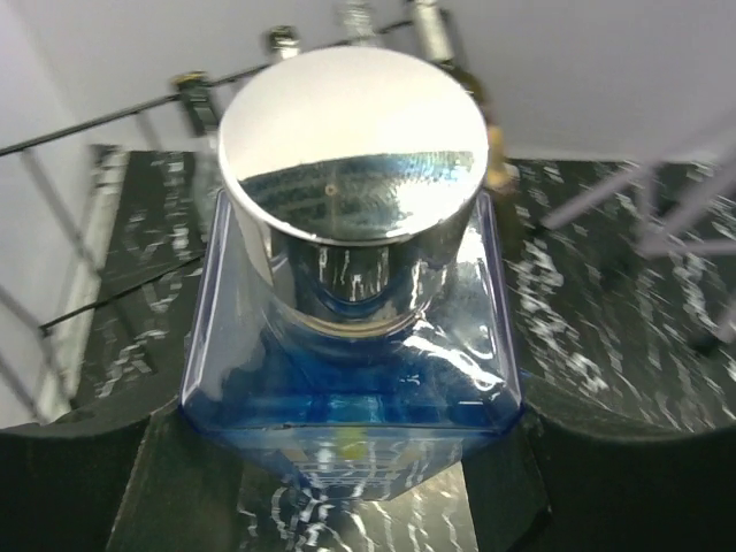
How far into the scene is the bottle seen at column 346, row 381, counting from the camera? No need to be exact. Reply in plain English.

About 7 cm.

Tell which is farther away: the surface at column 524, row 194 or the surface at column 158, row 48. Reply in plain English.

The surface at column 524, row 194.

Between the surface at column 677, row 17 and the surface at column 444, row 420, which is further from where the shot was taken? Reply in plain English.

Probably the surface at column 677, row 17.

closer one? the surface at column 606, row 406 / the surface at column 561, row 259
Reply in plain English.

That would be the surface at column 606, row 406.

Need depth of the surface at column 206, row 100 from the camera. No need to be exact. Reply in plain English.

35 cm from the camera.

